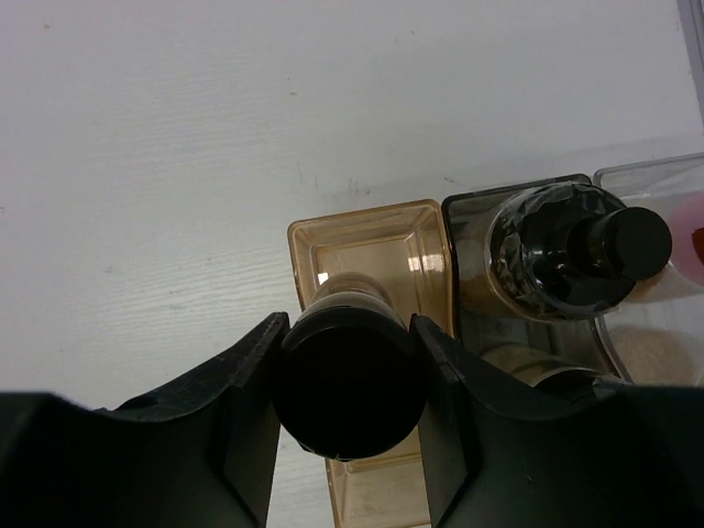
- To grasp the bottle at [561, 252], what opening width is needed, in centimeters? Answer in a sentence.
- To grasp the bottle at [561, 252], the gripper must open about 5.6 cm.
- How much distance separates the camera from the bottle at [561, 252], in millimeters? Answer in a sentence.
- The bottle at [561, 252] has a depth from the camera of 167 mm.
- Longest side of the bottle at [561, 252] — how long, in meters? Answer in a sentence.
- The length of the bottle at [561, 252] is about 0.091 m.
